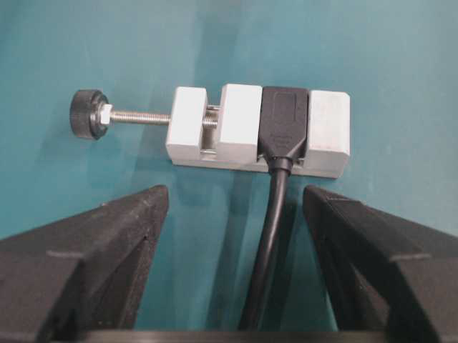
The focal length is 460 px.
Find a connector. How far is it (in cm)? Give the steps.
Position in the image: (282, 138)
Endpoints: (259, 129), (306, 131)
Span in pixels = sqrt((306 - 259)**2 + (131 - 129)**2) = 47 px
Physical span ~ 1.6 cm
Depth = focal length * physical span / span in pixels = 460 * 1.6 / 47 = 15.7 cm
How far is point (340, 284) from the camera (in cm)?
13.2
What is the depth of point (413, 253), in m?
0.10
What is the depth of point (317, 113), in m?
0.16
